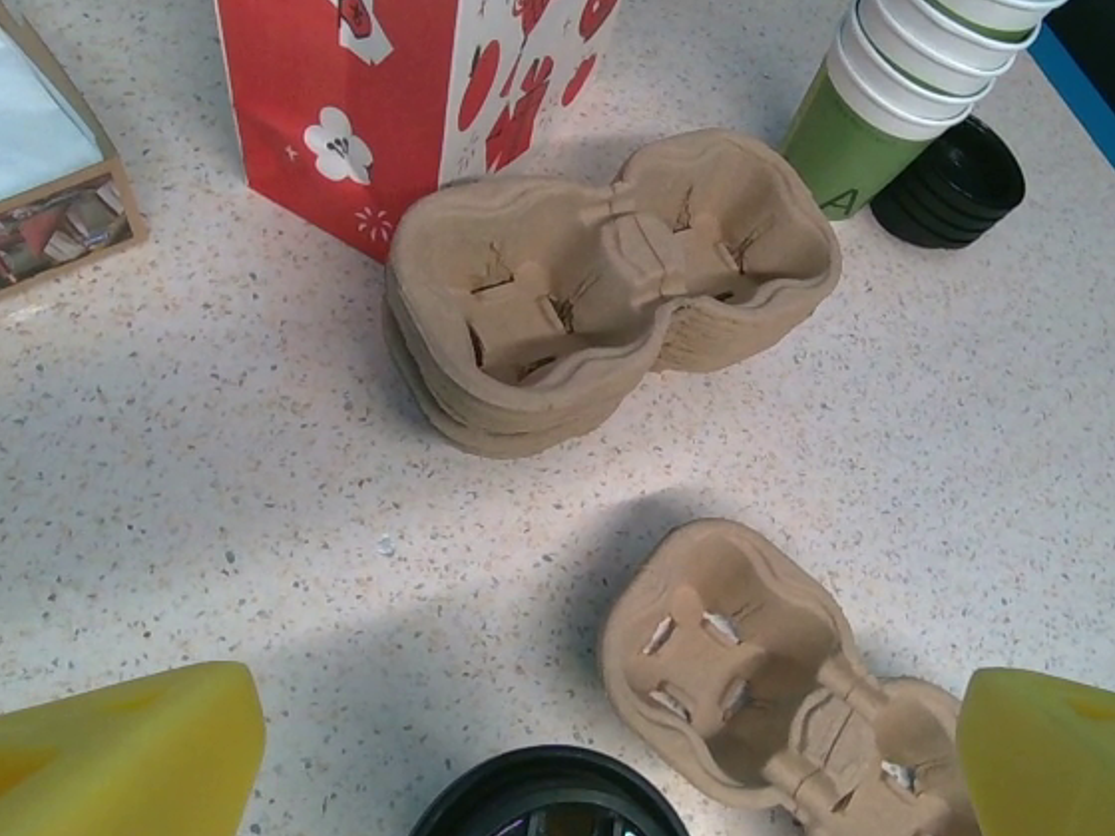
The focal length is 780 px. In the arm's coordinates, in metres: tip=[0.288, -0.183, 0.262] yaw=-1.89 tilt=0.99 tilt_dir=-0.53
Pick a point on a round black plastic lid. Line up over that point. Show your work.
Round black plastic lid: at (546, 821)
Where the gripper would land: (453, 772)
Offset right in the image ~ 0.024 m
Offset up in the image ~ -0.012 m
Image right, in the arm's axes = (cos(yaw), sin(yaw)) = (cos(-1.89), sin(-1.89)) = (-0.314, -0.949)
Image up, in the arm's axes = (-sin(yaw), cos(yaw)) = (0.949, -0.314)
Move = offset right * image right + offset up * image up = 0.024 * (-0.314, -0.949) + (-0.012) * (0.949, -0.314) = (-0.019, -0.019) m
Target = tip + move = (0.288, -0.183) + (-0.019, -0.019) = (0.269, -0.202) m
Distance to move = sqrt((-0.019)**2 + (-0.019)**2) = 0.027 m
Already lined up (within 0.02 m)? 0.027 >= 0.02, so no
